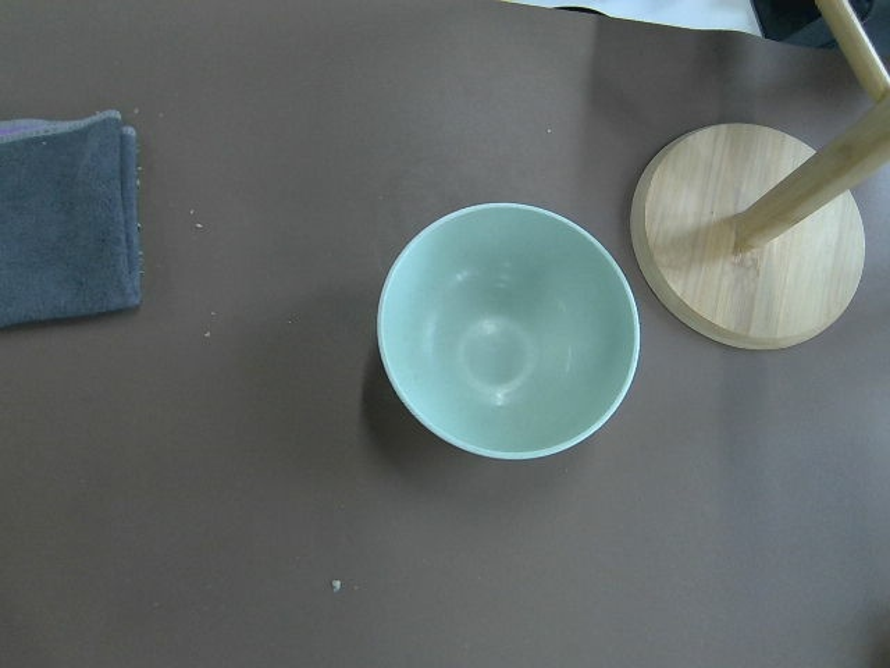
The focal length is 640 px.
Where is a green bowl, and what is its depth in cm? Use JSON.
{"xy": [509, 327], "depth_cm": 37.1}
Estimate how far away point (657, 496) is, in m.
0.367
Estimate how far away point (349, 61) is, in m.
0.420
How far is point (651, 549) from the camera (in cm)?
35.9
